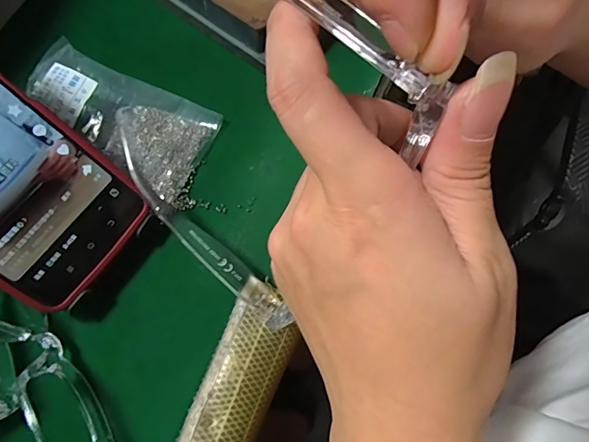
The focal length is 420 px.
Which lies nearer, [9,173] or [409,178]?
[409,178]

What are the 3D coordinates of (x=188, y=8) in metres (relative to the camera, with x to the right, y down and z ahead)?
(-0.077, -0.155, 0.310)

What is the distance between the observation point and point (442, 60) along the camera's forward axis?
4.22 inches

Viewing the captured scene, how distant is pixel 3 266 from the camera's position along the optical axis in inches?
8.16

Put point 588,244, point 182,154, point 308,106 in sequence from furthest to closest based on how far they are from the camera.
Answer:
point 588,244 > point 182,154 > point 308,106

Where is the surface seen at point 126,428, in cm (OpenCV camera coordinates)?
(-8.7, 10.8, 22.0)

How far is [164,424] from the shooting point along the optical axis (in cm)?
21.9

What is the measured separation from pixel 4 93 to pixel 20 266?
0.084 meters

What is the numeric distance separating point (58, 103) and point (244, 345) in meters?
0.181

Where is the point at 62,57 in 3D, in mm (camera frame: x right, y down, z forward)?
(-148, -104, 270)

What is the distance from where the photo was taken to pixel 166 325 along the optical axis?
238mm

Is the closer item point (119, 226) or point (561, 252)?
point (119, 226)

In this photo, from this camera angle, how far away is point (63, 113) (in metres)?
0.254

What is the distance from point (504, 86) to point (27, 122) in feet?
0.696

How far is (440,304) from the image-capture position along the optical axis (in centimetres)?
11.2

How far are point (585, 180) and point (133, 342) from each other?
75.3cm

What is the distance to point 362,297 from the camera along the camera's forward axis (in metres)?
0.118

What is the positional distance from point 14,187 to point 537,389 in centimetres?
28.0

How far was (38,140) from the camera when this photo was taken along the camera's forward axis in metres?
0.212

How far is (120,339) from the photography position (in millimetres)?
235

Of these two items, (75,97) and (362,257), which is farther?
(75,97)

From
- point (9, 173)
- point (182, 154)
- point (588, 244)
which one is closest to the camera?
point (9, 173)

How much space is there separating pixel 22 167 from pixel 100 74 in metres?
0.098
